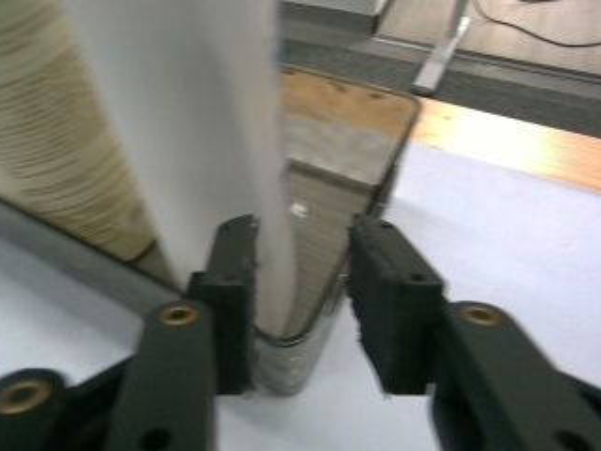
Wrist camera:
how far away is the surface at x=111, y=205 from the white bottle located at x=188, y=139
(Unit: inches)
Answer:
Approximately 4.2 in
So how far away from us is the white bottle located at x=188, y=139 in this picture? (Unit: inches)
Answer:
Approximately 4.7 in
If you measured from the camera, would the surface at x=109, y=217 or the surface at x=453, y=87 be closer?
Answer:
The surface at x=109, y=217
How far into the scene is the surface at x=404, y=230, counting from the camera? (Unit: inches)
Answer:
Approximately 10.3 in
